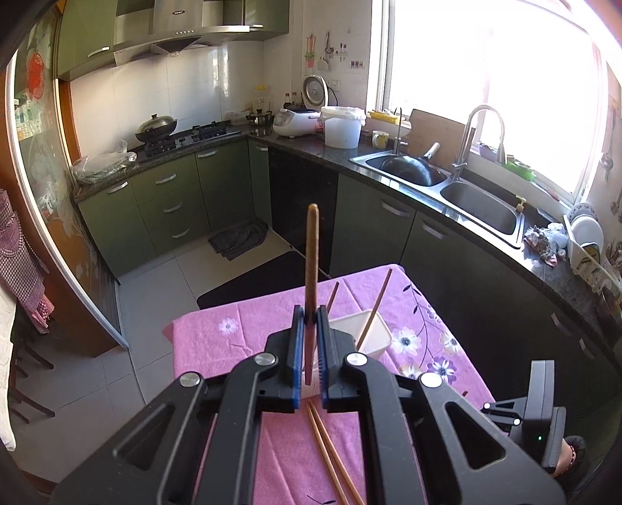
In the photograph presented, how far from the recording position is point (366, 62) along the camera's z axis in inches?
43.78

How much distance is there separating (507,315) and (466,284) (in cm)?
20.6

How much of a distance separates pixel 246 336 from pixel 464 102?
1505mm

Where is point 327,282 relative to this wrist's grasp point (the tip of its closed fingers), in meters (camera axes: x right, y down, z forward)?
(0.046, 0.034, 0.447)

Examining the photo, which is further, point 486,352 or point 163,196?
point 163,196

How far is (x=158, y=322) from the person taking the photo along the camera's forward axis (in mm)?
1231

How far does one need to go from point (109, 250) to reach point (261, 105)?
1673 millimetres

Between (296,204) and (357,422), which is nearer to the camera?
(357,422)

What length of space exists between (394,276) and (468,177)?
84.2cm

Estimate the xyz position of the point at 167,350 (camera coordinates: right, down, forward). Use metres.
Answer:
(-0.795, 0.538, 1.101)

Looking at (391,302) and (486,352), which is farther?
(486,352)

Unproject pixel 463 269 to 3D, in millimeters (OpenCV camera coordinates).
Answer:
(541, 51, 710)

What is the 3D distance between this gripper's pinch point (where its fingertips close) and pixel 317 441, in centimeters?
32.4

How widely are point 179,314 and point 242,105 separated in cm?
180.8

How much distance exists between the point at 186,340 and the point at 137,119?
1.821 m

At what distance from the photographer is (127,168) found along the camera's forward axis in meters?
1.118

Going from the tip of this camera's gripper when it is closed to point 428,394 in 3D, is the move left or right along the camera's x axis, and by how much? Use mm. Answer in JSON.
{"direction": "right", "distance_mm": 35}

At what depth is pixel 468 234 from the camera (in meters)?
0.646

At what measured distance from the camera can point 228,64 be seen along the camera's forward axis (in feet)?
4.845

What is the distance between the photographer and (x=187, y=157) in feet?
4.300

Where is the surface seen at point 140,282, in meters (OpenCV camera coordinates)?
(-1.242, 0.206, 1.450)

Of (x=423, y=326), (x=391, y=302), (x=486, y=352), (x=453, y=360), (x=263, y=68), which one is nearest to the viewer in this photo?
(x=453, y=360)

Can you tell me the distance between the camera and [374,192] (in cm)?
90.6

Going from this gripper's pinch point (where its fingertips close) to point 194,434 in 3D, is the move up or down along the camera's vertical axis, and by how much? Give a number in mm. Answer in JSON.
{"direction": "down", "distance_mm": 18}

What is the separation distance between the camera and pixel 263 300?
532mm

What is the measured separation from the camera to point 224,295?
4.645ft

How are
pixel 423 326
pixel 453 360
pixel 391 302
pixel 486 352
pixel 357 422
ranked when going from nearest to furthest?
pixel 357 422, pixel 453 360, pixel 423 326, pixel 391 302, pixel 486 352
